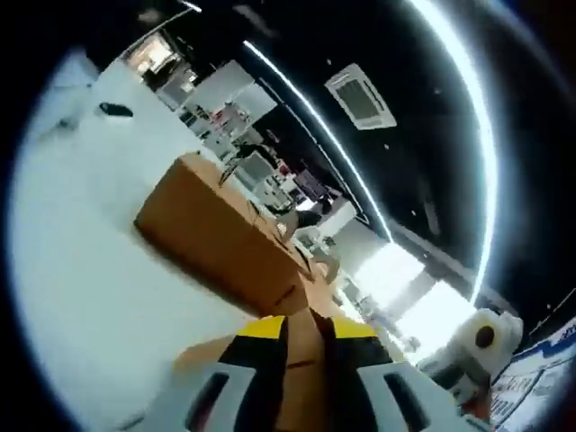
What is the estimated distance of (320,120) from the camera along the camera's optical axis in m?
3.174

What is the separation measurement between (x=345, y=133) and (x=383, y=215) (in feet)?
7.753

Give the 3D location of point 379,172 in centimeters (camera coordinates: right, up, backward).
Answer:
(149.7, 116.9, -336.7)

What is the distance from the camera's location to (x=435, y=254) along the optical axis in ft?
11.336

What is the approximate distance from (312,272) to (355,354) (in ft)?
0.570

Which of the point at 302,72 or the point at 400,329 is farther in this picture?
the point at 400,329

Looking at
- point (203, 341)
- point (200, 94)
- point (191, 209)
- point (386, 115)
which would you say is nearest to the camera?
point (203, 341)

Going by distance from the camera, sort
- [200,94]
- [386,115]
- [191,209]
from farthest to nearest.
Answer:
1. [200,94]
2. [386,115]
3. [191,209]

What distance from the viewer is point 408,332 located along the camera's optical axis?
11.422 feet

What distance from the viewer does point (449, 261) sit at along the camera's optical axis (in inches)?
123.00

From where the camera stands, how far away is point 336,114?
2876 mm

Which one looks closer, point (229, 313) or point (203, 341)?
point (203, 341)

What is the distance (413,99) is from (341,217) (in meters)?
4.819

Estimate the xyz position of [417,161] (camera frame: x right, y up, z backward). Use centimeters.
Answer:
(165.9, 102.5, -225.5)

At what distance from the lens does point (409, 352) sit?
7.406 ft

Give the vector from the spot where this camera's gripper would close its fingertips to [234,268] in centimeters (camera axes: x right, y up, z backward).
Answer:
(-6.9, 1.2, -6.4)

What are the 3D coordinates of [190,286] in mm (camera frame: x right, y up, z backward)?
(-106, -51, -153)

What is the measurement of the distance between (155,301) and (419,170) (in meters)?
3.076

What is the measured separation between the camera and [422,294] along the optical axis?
3.823 metres

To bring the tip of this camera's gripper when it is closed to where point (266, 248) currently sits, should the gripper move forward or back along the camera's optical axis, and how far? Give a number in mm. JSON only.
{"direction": "forward", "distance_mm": 67}

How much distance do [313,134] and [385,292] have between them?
443.7 cm

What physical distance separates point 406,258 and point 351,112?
4.004m

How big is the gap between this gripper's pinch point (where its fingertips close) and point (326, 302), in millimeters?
63

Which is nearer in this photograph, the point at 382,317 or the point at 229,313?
the point at 229,313

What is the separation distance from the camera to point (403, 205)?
3.556 metres

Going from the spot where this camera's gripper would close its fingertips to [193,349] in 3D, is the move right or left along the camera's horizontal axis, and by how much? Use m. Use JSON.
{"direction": "left", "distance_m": 0.077}

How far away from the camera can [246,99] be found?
300.5cm
